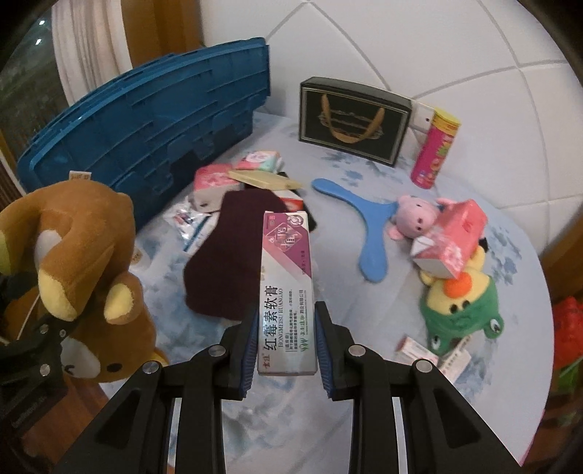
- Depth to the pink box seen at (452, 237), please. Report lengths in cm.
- Around 24.1 cm
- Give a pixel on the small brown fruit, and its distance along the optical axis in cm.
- Small brown fruit not found
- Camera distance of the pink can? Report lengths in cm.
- Around 40.3 cm
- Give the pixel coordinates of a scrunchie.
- No scrunchie visible
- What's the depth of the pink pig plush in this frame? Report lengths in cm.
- Around 32.5 cm
